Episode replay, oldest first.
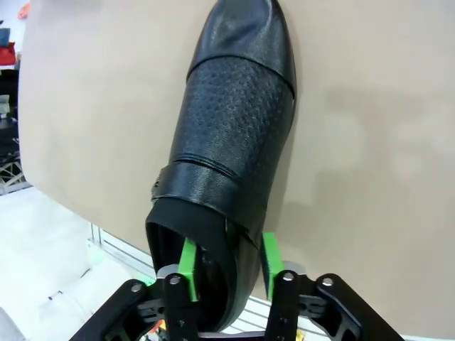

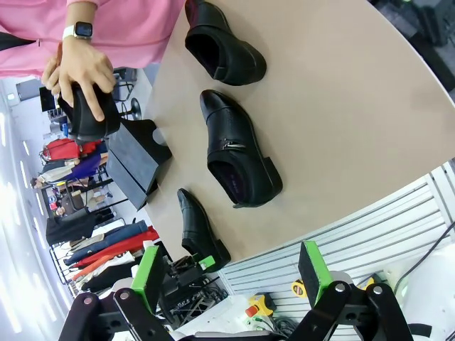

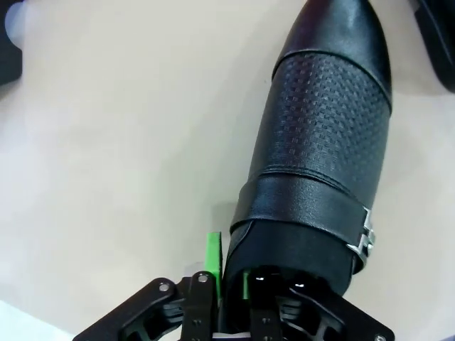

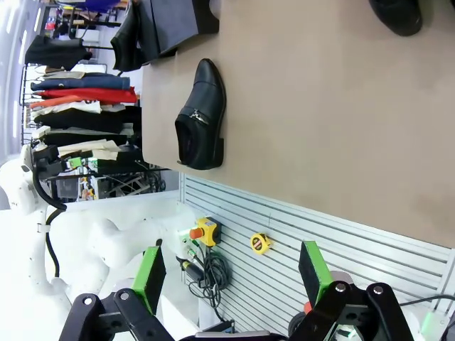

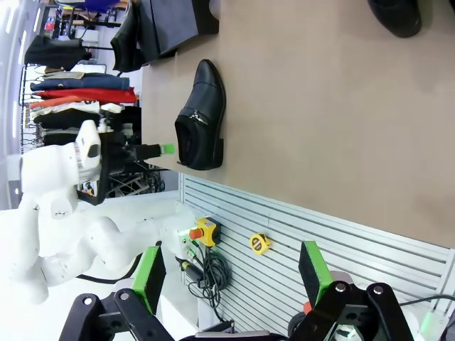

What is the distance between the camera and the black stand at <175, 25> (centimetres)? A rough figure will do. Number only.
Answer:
61
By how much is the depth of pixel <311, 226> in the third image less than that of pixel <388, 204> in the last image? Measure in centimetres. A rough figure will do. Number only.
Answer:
22
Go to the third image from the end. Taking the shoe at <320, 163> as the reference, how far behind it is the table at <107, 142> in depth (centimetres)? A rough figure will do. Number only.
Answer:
11
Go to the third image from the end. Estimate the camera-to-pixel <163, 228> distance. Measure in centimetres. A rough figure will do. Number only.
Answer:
22
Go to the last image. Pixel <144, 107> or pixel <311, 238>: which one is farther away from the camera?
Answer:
pixel <144, 107>
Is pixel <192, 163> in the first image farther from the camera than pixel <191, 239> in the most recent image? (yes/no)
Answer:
no
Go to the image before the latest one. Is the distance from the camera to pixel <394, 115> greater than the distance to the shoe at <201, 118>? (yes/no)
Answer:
no
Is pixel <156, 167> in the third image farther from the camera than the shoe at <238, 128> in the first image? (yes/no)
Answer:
yes
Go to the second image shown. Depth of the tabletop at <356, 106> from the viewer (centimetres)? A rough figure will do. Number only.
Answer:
33
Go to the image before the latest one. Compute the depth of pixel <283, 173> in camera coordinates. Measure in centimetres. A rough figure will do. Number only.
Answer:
48
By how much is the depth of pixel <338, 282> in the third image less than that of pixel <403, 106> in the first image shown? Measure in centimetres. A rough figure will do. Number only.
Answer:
5
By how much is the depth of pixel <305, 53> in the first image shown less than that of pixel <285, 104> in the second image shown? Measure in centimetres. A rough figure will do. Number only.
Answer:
26
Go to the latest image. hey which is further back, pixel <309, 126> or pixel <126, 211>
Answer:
pixel <126, 211>
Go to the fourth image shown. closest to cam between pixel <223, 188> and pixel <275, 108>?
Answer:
pixel <275, 108>
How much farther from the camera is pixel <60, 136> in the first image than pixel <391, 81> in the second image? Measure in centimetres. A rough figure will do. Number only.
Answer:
5
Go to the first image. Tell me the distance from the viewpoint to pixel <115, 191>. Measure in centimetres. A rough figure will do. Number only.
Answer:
30
